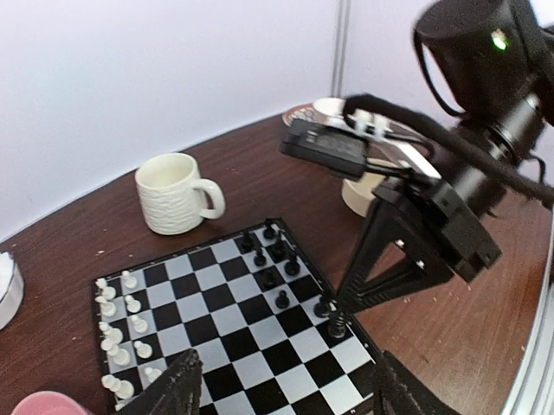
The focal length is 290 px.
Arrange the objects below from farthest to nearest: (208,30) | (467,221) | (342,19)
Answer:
(342,19)
(208,30)
(467,221)

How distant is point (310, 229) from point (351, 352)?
19.7cm

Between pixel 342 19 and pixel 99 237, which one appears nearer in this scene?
pixel 99 237

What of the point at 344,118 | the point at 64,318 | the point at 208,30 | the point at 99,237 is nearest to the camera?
the point at 344,118

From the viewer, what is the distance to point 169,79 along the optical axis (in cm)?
51.8

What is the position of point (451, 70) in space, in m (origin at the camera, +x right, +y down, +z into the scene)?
(0.090, -0.079, 0.127)

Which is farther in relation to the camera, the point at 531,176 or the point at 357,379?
the point at 531,176

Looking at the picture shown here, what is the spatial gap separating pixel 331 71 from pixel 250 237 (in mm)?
694

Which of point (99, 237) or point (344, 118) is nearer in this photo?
point (344, 118)

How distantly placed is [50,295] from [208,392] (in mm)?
275

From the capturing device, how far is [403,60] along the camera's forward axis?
0.67m

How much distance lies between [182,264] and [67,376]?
8.15 inches

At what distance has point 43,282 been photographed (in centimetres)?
32.4

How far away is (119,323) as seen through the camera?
0.28 m

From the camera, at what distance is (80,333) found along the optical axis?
27.8 centimetres

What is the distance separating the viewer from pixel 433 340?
0.29m

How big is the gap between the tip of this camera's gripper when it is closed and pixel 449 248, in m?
0.11

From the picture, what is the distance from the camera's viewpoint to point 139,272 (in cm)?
33.6

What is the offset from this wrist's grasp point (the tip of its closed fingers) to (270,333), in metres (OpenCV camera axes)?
(-0.016, 0.070, 0.195)

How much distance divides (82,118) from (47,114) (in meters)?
0.07

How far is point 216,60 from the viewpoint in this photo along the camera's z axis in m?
0.57

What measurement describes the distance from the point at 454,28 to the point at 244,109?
637 mm

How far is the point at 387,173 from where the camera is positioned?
173mm

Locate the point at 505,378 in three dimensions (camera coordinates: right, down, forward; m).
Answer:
(0.268, 0.197, 0.244)

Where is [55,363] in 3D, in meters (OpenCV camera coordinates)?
(-0.274, 0.177, 0.243)

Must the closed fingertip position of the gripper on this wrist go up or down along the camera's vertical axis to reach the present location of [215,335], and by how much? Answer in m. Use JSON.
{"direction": "down", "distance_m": 0.073}

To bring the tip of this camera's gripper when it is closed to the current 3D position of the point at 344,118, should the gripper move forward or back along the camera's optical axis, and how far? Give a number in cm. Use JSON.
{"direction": "forward", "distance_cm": 6.2}
